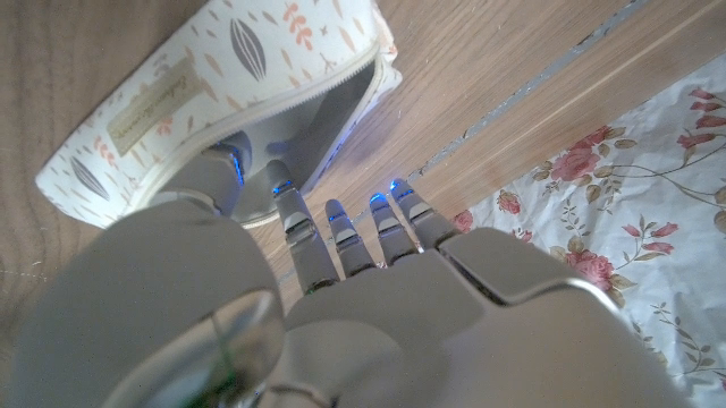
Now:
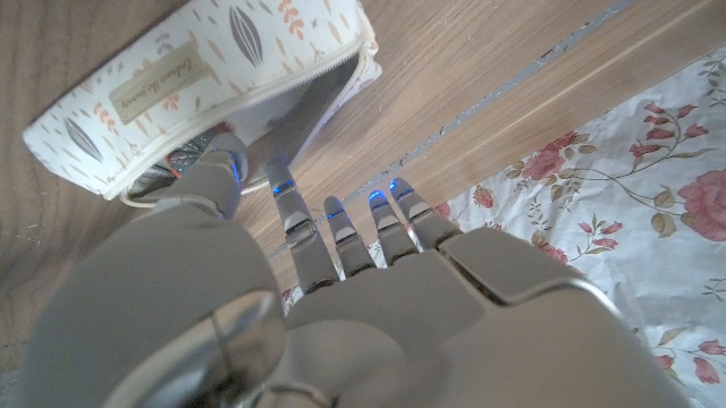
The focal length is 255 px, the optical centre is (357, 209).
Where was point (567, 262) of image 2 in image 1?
[613, 270]
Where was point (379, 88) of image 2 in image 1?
[398, 92]
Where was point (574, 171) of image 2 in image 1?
[612, 169]
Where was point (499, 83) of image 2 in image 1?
[530, 77]
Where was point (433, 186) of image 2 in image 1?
[454, 194]
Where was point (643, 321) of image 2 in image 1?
[716, 337]
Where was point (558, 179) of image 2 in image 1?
[594, 179]
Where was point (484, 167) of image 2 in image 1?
[509, 170]
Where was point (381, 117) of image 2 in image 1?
[400, 123]
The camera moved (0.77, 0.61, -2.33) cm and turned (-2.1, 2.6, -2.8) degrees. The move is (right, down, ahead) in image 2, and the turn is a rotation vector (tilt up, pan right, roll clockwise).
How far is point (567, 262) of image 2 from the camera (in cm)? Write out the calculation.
Same point in image 1: (613, 270)
Lens distortion: small
Corrected for the turn = (613, 270) rotated by (2.1, -2.6, 2.8) degrees = (586, 269)
Disparity in x = 586 - 567 = 19 px
Pixels from centre = 586 - 357 = 229 px
Depth = (focal length * move right - pixels from centre * move ahead) / disparity = (255 * 0.77 - 229 * (-2.33)) / 19 = (196.35 - (-533.57)) / 19 = 729.92 / 19 = 38.4 cm
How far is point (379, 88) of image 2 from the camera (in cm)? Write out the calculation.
Same point in image 1: (398, 92)
Lens distortion: small, but non-square pixels can throw off triangulation
Estimated depth ~ 20.9 cm
